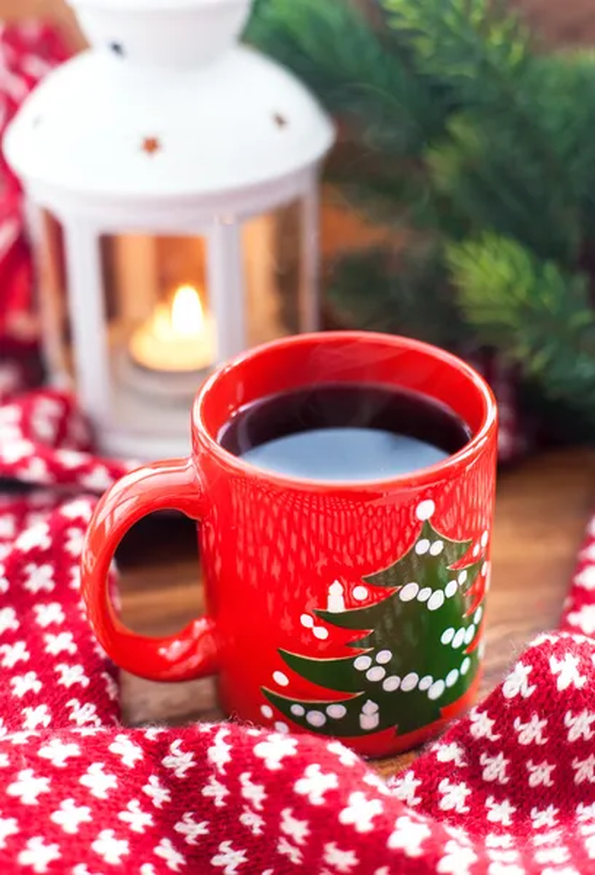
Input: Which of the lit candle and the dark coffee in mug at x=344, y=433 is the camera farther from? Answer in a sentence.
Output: The lit candle is further.
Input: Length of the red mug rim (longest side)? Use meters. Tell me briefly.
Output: Around 0.082 m, longest side.
